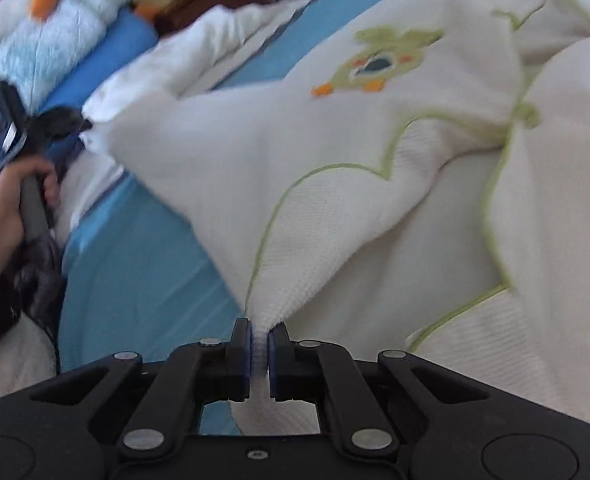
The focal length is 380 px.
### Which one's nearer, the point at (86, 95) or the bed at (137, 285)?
The bed at (137, 285) is the nearer one.

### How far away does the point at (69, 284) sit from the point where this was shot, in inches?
Close to 14.7 in.

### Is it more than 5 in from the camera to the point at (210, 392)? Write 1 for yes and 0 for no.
0

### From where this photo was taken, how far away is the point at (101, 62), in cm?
72.0 cm.

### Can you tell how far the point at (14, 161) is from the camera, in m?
I'd say 0.308 m.

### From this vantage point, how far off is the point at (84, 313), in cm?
Around 32.7 cm.

